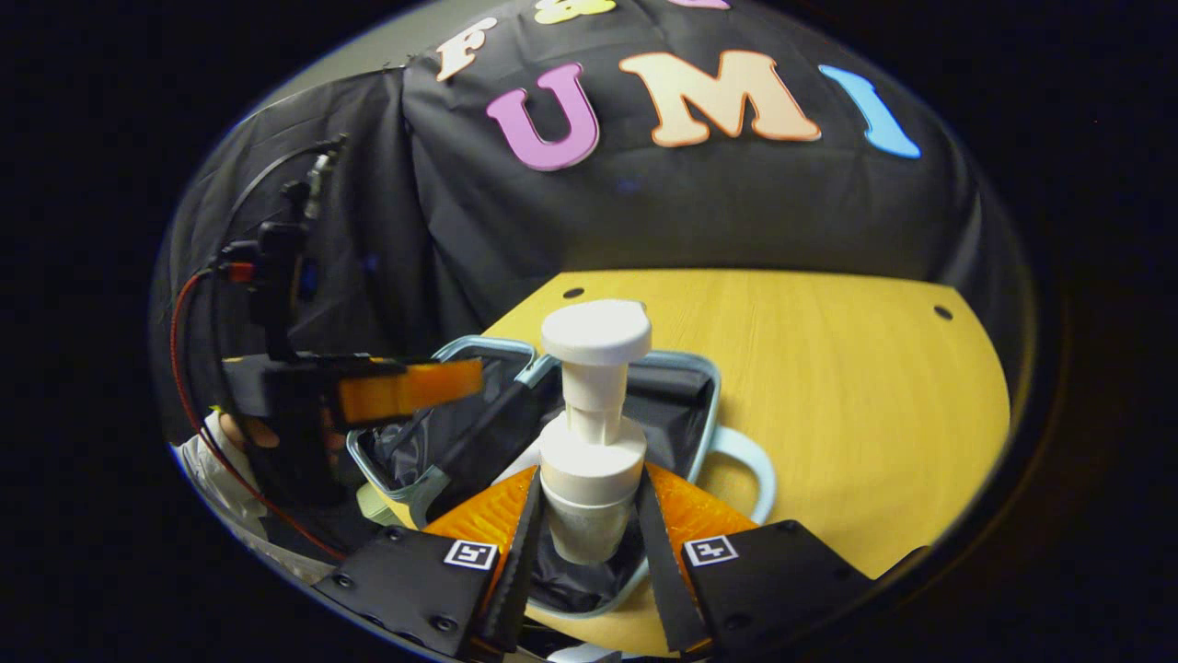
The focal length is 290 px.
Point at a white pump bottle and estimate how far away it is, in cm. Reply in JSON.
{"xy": [594, 334], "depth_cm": 8.4}
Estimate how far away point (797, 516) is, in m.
0.175
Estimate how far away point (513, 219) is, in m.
0.758
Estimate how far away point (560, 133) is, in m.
0.535
